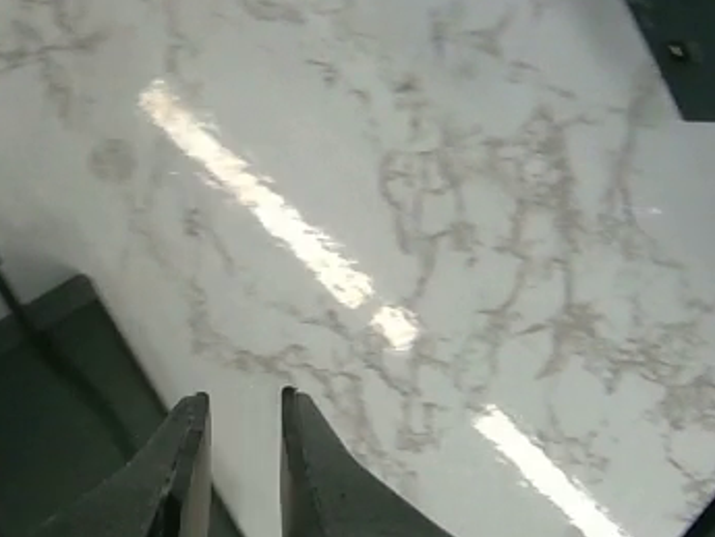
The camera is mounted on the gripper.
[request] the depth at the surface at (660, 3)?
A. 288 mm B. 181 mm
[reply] A
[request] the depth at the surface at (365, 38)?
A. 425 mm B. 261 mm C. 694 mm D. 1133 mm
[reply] B
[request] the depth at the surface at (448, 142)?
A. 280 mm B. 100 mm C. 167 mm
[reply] A
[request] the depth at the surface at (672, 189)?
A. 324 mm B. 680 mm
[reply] A
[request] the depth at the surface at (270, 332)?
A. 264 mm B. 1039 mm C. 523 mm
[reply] A
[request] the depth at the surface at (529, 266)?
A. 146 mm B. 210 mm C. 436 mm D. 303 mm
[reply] D
